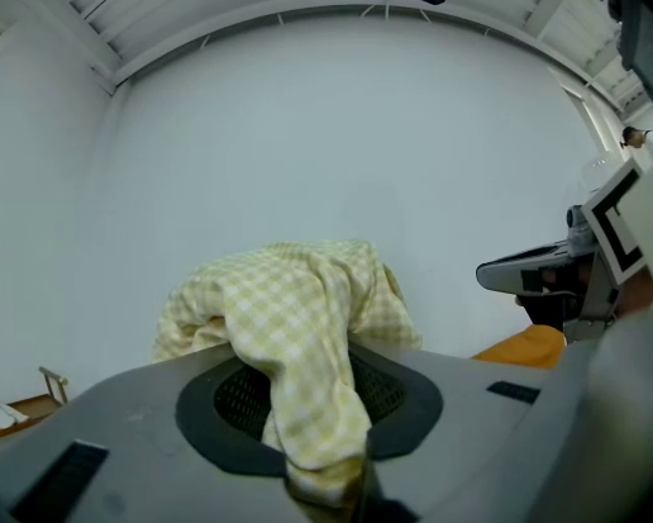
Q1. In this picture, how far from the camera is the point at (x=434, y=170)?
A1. 64.4 cm

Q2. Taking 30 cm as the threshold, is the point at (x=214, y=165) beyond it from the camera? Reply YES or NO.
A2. YES

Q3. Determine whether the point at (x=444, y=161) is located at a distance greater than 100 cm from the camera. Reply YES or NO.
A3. NO

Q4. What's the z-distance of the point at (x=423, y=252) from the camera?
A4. 61.5 cm

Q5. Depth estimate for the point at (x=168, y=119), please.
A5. 60.8 cm

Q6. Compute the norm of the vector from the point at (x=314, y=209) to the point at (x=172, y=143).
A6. 74.9 cm

